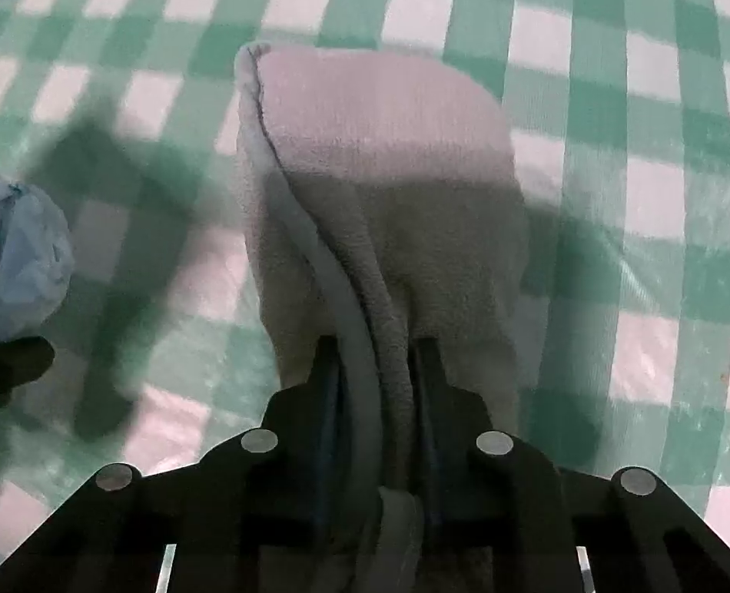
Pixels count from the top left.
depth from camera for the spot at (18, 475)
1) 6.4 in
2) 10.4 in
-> 1
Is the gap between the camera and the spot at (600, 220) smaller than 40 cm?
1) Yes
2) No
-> 1
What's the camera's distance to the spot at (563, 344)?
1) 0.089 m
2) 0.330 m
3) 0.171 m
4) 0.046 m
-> 3
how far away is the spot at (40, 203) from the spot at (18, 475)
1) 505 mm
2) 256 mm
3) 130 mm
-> 3
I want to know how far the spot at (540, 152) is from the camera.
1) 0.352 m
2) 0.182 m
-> 2
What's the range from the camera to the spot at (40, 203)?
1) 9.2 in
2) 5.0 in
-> 2
